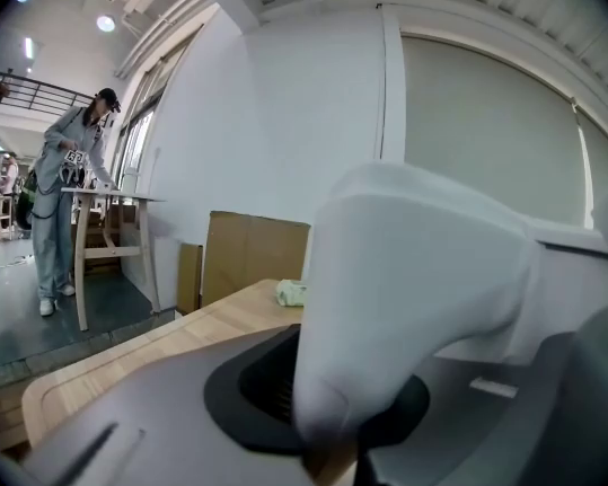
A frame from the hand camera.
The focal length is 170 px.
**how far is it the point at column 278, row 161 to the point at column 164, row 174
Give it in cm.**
The point at column 164, row 174 lies at a distance from the point at column 278, row 161 of about 116.8 cm.

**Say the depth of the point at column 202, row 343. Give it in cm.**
From the lens, the point at column 202, row 343 is about 28.2 cm away.

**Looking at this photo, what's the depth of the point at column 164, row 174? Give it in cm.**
In camera coordinates, the point at column 164, row 174 has a depth of 120.3 cm.

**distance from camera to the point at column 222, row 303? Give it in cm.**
The distance between the camera and the point at column 222, row 303 comes out to 45.6 cm.

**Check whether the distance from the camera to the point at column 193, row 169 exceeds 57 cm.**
yes

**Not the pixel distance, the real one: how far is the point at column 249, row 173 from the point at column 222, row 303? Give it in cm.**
The 3D distance between the point at column 249, row 173 and the point at column 222, row 303 comes to 70.1 cm.

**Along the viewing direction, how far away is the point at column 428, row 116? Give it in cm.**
The point at column 428, row 116 lies at roughly 69.1 cm from the camera.

